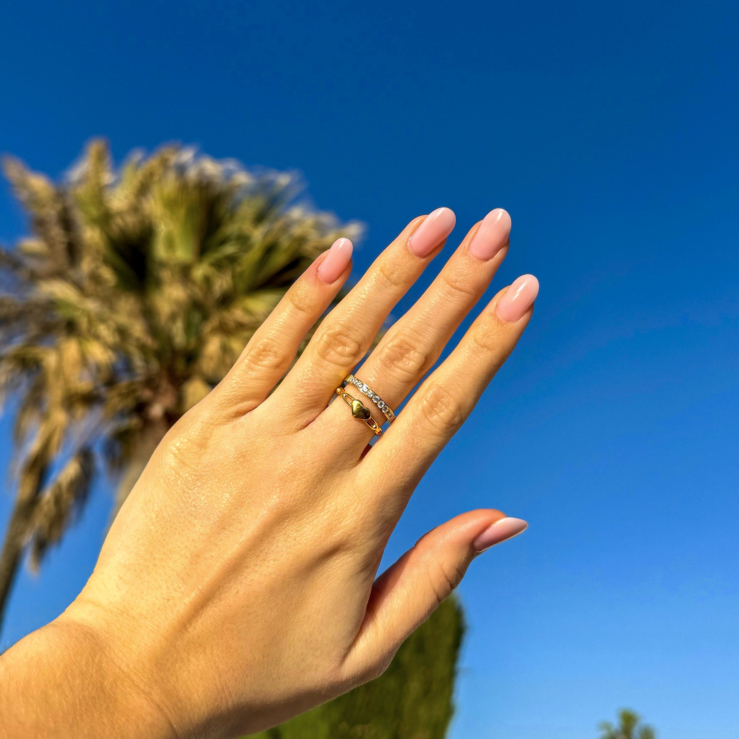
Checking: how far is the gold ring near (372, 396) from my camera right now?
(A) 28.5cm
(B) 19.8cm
(A)
